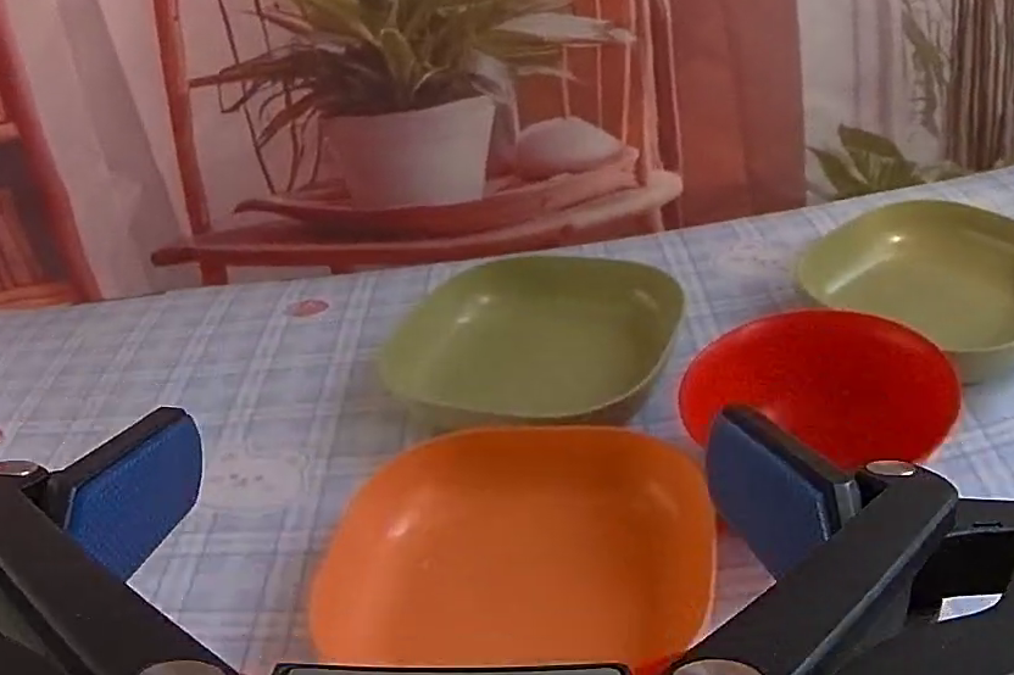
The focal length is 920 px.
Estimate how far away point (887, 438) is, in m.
0.347
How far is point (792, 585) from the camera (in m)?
0.069
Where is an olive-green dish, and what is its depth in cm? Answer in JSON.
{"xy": [544, 339], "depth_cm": 49.3}
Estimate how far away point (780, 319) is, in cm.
38.8
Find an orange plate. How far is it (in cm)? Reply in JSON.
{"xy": [490, 547], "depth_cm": 35.6}
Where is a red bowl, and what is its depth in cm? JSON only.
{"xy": [862, 388], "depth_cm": 36.8}
